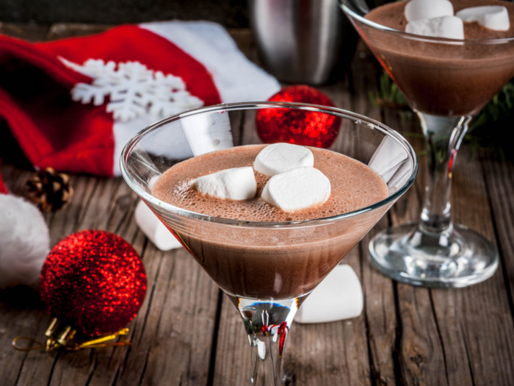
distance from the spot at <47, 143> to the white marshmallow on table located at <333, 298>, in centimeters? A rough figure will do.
about 21 centimeters
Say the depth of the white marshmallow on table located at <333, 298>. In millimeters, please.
about 430 millimeters
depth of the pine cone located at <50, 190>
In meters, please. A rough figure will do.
about 0.51 meters
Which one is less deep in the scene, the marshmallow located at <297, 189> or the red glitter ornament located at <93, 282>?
the marshmallow
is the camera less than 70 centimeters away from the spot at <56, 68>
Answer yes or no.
yes
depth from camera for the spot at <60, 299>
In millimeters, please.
about 409 millimeters
